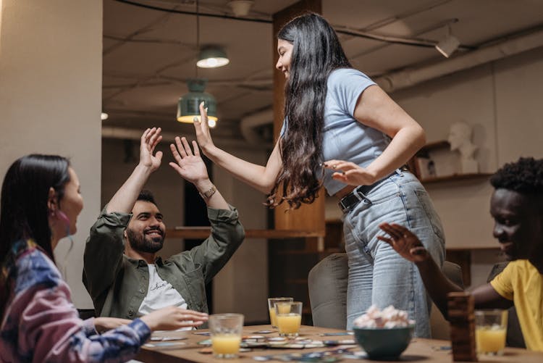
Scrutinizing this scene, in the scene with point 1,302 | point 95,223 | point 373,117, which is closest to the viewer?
point 1,302

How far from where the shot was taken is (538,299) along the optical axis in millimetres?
1729

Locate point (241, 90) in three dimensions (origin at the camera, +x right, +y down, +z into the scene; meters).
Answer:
(-0.36, -1.08, 8.26)

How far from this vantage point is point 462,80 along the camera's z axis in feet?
23.0

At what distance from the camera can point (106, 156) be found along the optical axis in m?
10.2

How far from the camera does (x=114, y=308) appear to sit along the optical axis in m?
2.77

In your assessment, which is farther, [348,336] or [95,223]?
[95,223]

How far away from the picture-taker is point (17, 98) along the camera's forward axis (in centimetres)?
310

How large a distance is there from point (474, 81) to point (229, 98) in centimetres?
307

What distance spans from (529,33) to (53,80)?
4442 millimetres

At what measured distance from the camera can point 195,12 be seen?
5531 mm

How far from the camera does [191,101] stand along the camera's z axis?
5.43m

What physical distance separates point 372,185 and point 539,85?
4.81m

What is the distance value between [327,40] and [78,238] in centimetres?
163

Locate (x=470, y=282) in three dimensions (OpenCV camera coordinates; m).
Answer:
(1.96, 1.00, 6.83)

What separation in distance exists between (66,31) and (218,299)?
303 inches

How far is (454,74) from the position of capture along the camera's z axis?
23.3ft

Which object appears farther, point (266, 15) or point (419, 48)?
point (419, 48)

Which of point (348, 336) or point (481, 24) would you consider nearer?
point (348, 336)

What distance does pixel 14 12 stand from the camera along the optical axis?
3133 mm

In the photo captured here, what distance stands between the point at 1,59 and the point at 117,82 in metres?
4.75

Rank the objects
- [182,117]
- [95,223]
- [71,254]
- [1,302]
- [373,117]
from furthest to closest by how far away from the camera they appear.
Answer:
[182,117]
[71,254]
[95,223]
[373,117]
[1,302]

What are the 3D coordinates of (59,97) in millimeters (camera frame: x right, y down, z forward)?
(-988, -390, 3227)
